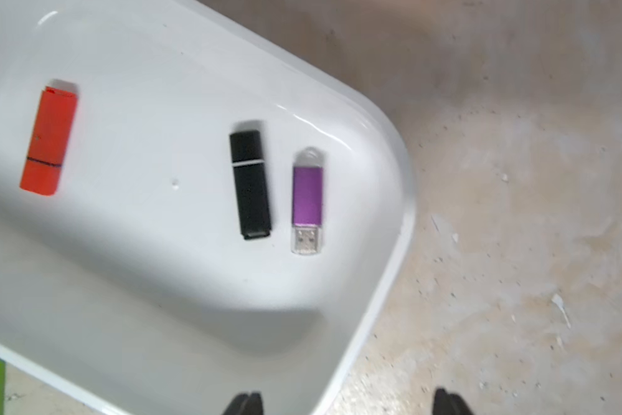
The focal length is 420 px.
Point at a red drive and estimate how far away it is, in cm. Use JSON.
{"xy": [57, 103], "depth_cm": 23.5}
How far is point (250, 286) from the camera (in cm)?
24.3
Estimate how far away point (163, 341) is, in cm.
22.9
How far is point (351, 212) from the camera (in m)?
0.243
